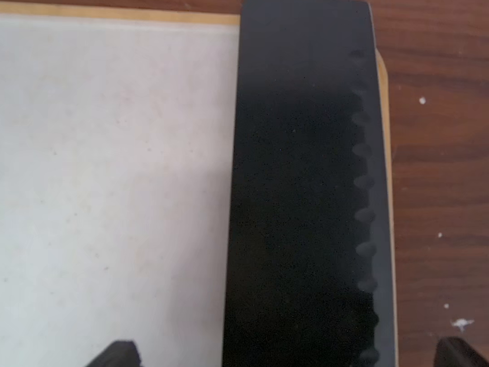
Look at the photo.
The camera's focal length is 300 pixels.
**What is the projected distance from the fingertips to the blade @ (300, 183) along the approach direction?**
1.9 inches

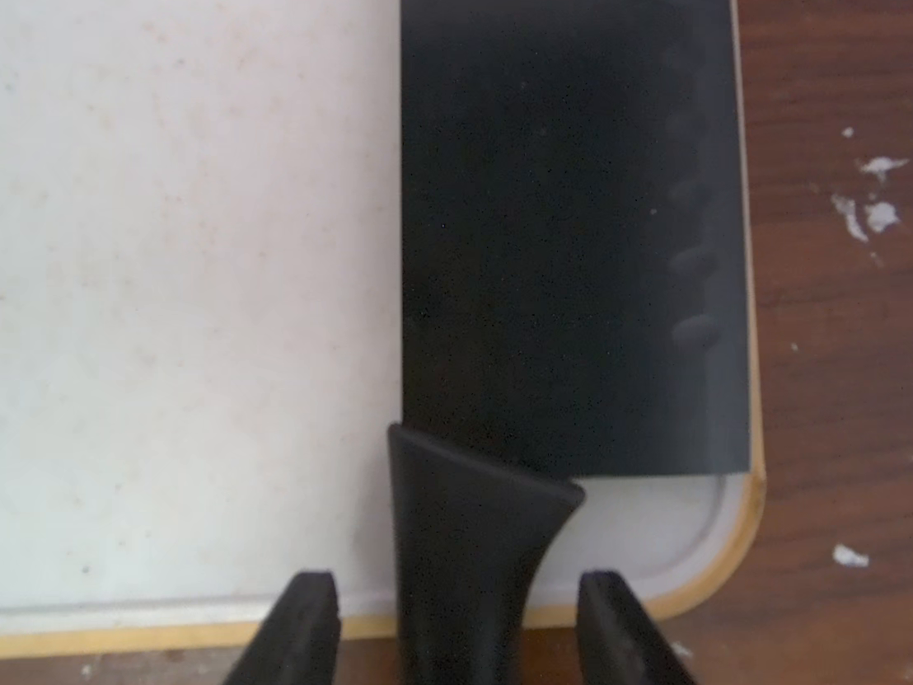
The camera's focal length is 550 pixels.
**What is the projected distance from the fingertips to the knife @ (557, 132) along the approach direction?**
1.8 inches

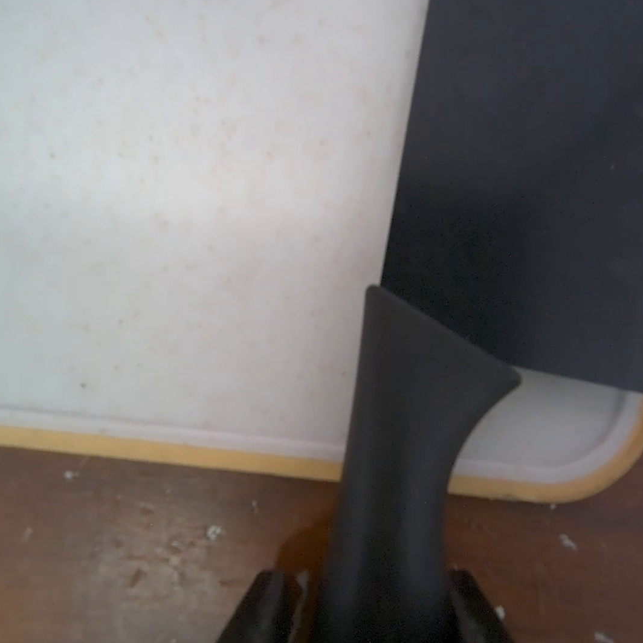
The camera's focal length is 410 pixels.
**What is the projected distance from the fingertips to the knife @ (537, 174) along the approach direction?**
1.7 inches

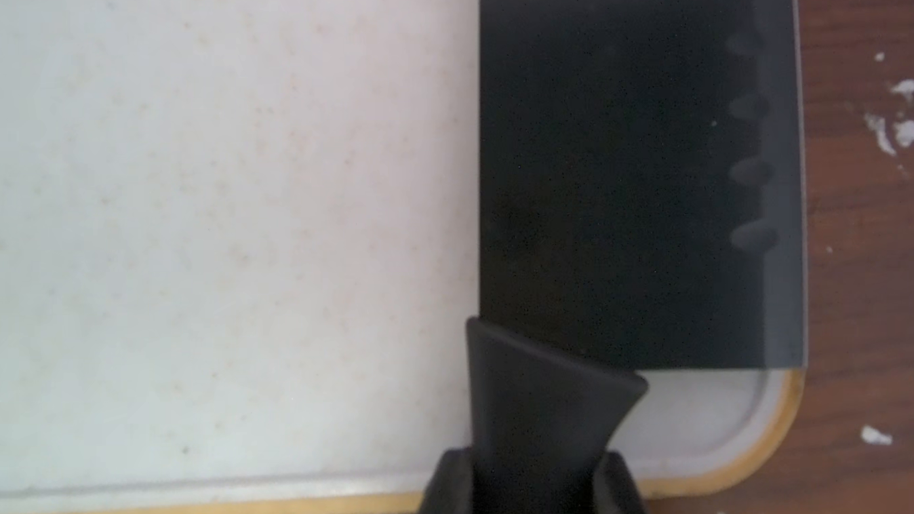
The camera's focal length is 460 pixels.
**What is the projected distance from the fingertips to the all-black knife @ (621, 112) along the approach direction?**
1.3 inches

